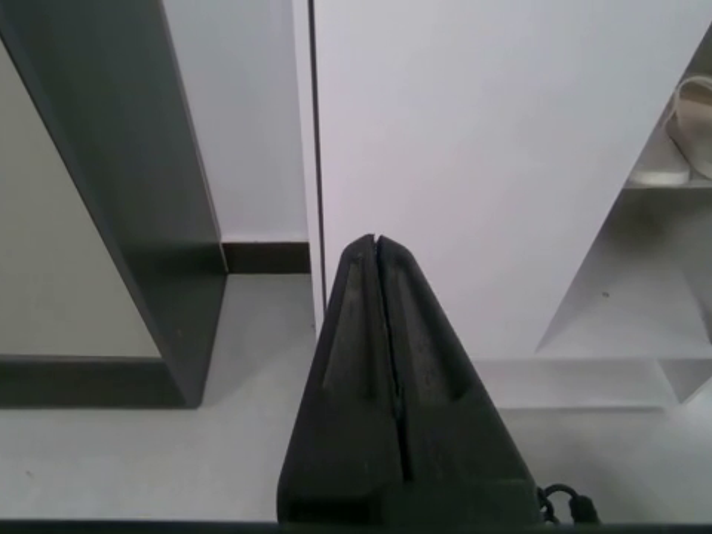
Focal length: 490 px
> Compute the depth of the point at <395, 180> in camera coordinates. Measure in m. Tell me briefly.
Roughly 0.424 m from the viewpoint.
> does the point at <291, 315> sit closer to the lens than the point at <617, 272> does
Reply YES or NO.
NO
> What depth does the camera see the point at <147, 86> at, in m? Tell me briefly.
That's 0.554 m.
> What is the distance between the point at <617, 272> and the point at <147, 86>, measured point to point, in m? Tell me briefly.
They're about 0.691 m apart.
> What is the true 3D distance from the point at <711, 198> to the point at <395, 180>, in m? Tell me briefly.
0.531 m or so.
> Give me the depth of the point at <711, 198>. Measure in m. Tell me briefly.
I'd say 0.689 m.
> Let me know whether the point at <205, 371> is farther from the camera than 0.52 m. Reply YES or NO.
YES
> I want to know how far the point at <672, 212> is from the camera. Measure in m. Tell me briefly.
It's about 0.769 m away.
